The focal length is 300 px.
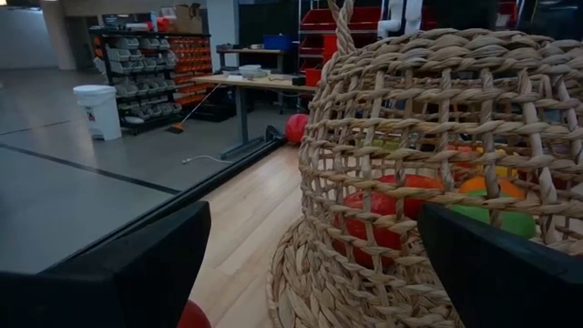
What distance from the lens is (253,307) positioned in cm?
27.7

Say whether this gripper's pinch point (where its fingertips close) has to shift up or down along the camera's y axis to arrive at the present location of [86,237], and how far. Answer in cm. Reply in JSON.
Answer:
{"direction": "down", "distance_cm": 38.3}

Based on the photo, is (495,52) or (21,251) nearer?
(495,52)

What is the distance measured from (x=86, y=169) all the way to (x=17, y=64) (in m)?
4.043

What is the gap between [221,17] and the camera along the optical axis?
13.549 ft

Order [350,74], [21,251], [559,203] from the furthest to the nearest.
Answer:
[21,251], [350,74], [559,203]

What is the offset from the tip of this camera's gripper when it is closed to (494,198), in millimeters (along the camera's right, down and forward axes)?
(84, -4, 28)

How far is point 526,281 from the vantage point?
0.065m

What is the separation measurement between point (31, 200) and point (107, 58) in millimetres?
1775

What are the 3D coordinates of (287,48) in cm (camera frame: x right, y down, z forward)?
(-8.2, -146.0, 365.6)

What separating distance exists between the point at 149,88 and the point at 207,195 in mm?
3421

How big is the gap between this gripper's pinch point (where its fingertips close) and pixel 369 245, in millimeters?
73

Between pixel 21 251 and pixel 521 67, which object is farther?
pixel 21 251

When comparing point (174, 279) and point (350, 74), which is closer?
point (174, 279)

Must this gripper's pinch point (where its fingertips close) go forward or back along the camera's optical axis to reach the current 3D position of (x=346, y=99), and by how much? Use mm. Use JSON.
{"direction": "forward", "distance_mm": 81}

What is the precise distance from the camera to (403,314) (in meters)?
0.173

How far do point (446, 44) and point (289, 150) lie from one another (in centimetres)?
52.5

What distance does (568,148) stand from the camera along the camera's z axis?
13.5 centimetres

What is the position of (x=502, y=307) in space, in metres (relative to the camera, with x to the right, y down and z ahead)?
(0.051, 0.035, 0.072)

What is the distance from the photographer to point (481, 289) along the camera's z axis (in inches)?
3.07

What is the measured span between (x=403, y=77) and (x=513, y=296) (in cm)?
13.0

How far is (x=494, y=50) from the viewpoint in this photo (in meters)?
0.147

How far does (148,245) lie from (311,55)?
12.793ft

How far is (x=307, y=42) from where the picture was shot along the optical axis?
12.139 feet

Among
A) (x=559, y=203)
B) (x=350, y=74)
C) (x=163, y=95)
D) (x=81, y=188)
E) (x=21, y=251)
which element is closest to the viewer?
(x=559, y=203)

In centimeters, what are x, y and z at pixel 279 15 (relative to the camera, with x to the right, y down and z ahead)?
(-19.3, -197.6, 383.6)

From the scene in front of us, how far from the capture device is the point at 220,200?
0.465 metres
